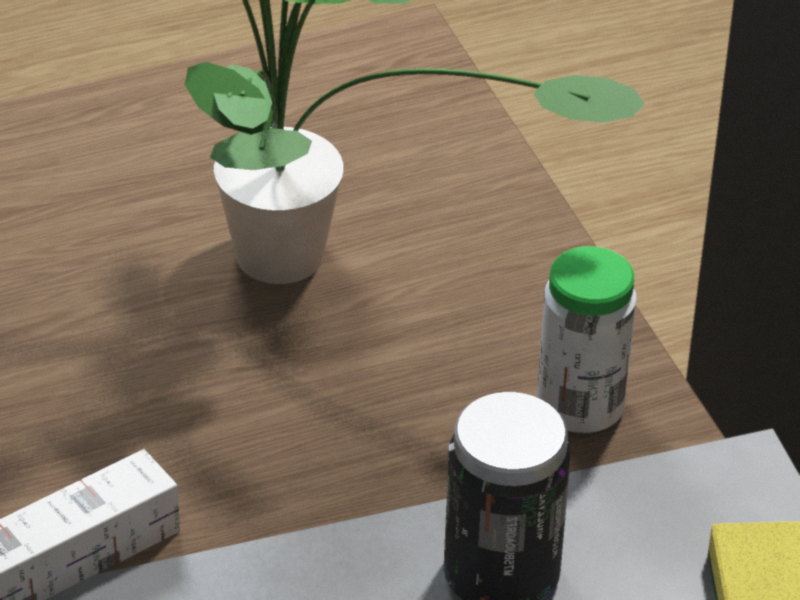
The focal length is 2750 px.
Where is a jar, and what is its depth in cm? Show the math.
Pixel: (587, 337)
Edges: (579, 432), (594, 246)
Apparent span = sqrt((594 - 579)^2 + (432 - 246)^2) = 187 px
Actual span ≈ 13.1 cm
Distance from the camera = focal length * actual span / apparent span = 2750 * 13.1 / 187 = 192.6 cm
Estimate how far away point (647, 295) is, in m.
2.930
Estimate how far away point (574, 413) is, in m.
1.840
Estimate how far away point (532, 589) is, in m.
1.723
